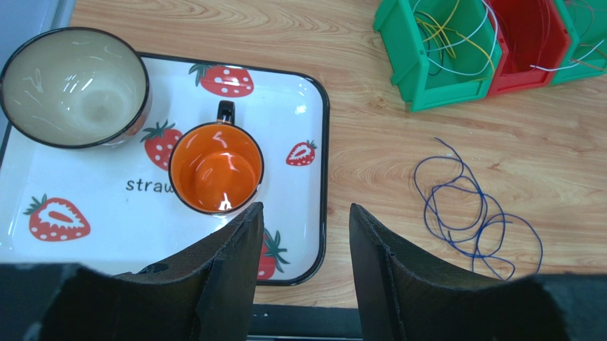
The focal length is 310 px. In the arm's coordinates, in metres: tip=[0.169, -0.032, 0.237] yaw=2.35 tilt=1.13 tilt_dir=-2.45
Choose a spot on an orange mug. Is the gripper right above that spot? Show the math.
Orange mug: at (216, 162)
Going straight down, the gripper lands at: (273, 234)
Offset right in the image ~ -0.072 m
Offset up in the image ~ 0.082 m
Image right, in the arm's axes = (cos(yaw), sin(yaw)) = (cos(2.35), sin(2.35)) = (-0.703, 0.711)
Image up, in the arm's axes = (-sin(yaw), cos(yaw)) = (-0.711, -0.703)
Move = offset right * image right + offset up * image up = -0.072 * (-0.703, 0.711) + 0.082 * (-0.711, -0.703) = (-0.008, -0.109) m
Goal = tip + move = (0.169, -0.032) + (-0.008, -0.109) = (0.161, -0.141) m
Distance to move = sqrt((-0.008)**2 + (-0.109)**2) = 0.109 m
Lined up (within 0.02 m)? 0.109 >= 0.02, so no
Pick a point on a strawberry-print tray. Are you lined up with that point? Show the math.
Strawberry-print tray: at (93, 212)
Going straight down, the gripper lands at: (273, 234)
Offset right in the image ~ -0.200 m
Offset up in the image ~ 0.021 m
Image right, in the arm's axes = (cos(yaw), sin(yaw)) = (cos(2.35), sin(2.35)) = (-0.703, 0.711)
Image up, in the arm's axes = (-sin(yaw), cos(yaw)) = (-0.711, -0.703)
Move = offset right * image right + offset up * image up = -0.200 * (-0.703, 0.711) + 0.021 * (-0.711, -0.703) = (0.126, -0.157) m
Goal = tip + move = (0.169, -0.032) + (0.126, -0.157) = (0.295, -0.189) m
Distance to move = sqrt(0.126**2 + (-0.157)**2) = 0.201 m
Lined up (within 0.02 m)? 0.201 >= 0.02, so no
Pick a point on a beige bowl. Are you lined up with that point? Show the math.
Beige bowl: at (77, 94)
Going straight down, the gripper lands at: (273, 234)
Offset right in the image ~ -0.224 m
Offset up in the image ~ 0.147 m
Image right, in the arm's axes = (cos(yaw), sin(yaw)) = (cos(2.35), sin(2.35)) = (-0.703, 0.711)
Image up, in the arm's axes = (-sin(yaw), cos(yaw)) = (-0.711, -0.703)
Move = offset right * image right + offset up * image up = -0.224 * (-0.703, 0.711) + 0.147 * (-0.711, -0.703) = (0.053, -0.263) m
Goal = tip + move = (0.169, -0.032) + (0.053, -0.263) = (0.222, -0.295) m
Distance to move = sqrt(0.053**2 + (-0.263)**2) = 0.268 m
Lined up (within 0.02 m)? 0.268 >= 0.02, so no
